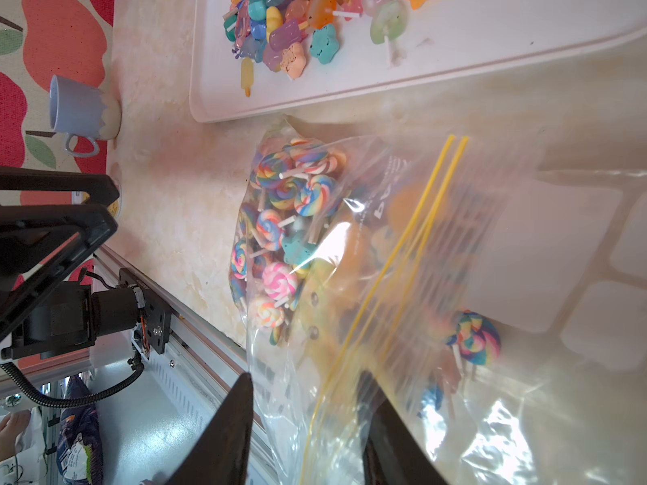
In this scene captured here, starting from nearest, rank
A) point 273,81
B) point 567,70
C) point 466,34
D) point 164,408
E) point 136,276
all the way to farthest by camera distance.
point 567,70, point 466,34, point 273,81, point 164,408, point 136,276

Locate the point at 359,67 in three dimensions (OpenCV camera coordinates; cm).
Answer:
(2.5, -11.7, 19.4)

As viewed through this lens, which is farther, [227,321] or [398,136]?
[227,321]

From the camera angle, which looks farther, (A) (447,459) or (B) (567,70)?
(A) (447,459)

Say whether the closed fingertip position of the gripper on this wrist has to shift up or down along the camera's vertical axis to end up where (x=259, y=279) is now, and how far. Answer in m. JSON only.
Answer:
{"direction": "up", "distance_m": 0.025}

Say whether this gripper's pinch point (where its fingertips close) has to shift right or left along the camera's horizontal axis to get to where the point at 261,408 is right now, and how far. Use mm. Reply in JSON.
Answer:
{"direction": "left", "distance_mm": 32}

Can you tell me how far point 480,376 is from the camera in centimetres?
15.4

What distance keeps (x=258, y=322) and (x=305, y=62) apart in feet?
0.636

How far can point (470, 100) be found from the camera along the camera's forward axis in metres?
0.157

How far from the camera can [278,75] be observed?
0.241 meters

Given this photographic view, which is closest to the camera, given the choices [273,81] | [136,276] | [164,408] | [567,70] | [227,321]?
[567,70]

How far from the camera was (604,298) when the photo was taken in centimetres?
13.1

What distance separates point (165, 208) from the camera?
1.251 ft

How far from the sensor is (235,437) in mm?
73

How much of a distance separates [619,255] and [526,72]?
9.0 cm

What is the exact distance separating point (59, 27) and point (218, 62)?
48.9 cm

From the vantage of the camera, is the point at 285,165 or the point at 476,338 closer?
the point at 476,338

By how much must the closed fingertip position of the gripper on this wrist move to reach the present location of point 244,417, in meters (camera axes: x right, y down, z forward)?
(-0.016, 0.001, -0.015)

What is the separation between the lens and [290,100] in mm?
234

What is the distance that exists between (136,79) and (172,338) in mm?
413

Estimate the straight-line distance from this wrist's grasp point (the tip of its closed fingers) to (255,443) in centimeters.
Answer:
22.5

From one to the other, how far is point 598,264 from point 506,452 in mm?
97

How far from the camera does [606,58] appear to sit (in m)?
0.128

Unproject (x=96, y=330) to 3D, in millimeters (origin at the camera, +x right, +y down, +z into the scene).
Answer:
(-319, 115, 356)

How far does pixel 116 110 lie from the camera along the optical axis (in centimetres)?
48.1

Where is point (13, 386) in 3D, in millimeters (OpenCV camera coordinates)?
(-664, 288, 533)
